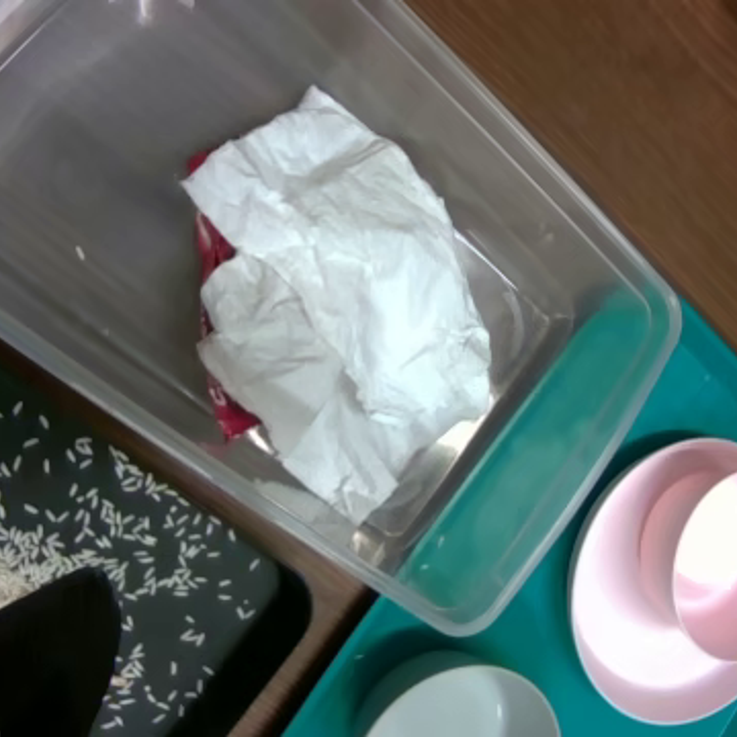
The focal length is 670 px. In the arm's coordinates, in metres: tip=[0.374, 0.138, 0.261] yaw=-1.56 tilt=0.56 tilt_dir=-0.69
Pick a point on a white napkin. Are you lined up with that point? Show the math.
White napkin: pixel (347, 347)
Spot straight below the gripper: (255, 426)
Gap right in the image ≈ 0.040 m
Gap up in the image ≈ 0.036 m
Image right, in the arm's axes = (cos(yaw), sin(yaw)) = (cos(-1.56), sin(-1.56)) = (0.011, -1.000)
Image up, in the arm's axes = (-sin(yaw), cos(yaw)) = (1.000, 0.011)
Move = gap right * image right + gap up * image up = 0.040 * (0.011, -1.000) + 0.036 * (1.000, 0.011) = (0.036, -0.040) m
Target = tip + move = (0.374, 0.138) + (0.036, -0.040) = (0.410, 0.098) m
Distance to move = sqrt(0.036^2 + (-0.040)^2) = 0.054 m
Lined up (within 0.02 m)? 0.054 >= 0.02, so no
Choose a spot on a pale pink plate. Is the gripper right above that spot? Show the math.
Pale pink plate: pixel (666, 684)
Spot straight below the gripper: (255, 426)
Gap right in the image ≈ 0.271 m
Gap up in the image ≈ -0.189 m
Image right, in the arm's axes = (cos(yaw), sin(yaw)) = (cos(-1.56), sin(-1.56)) = (0.011, -1.000)
Image up, in the arm's axes = (-sin(yaw), cos(yaw)) = (1.000, 0.011)
Move = gap right * image right + gap up * image up = 0.271 * (0.011, -1.000) + (-0.189) * (1.000, 0.011) = (-0.186, -0.273) m
Target = tip + move = (0.374, 0.138) + (-0.186, -0.273) = (0.188, -0.135) m
Distance to move = sqrt((-0.186)^2 + (-0.273)^2) = 0.330 m
Lined up (within 0.02 m)? 0.330 >= 0.02, so no
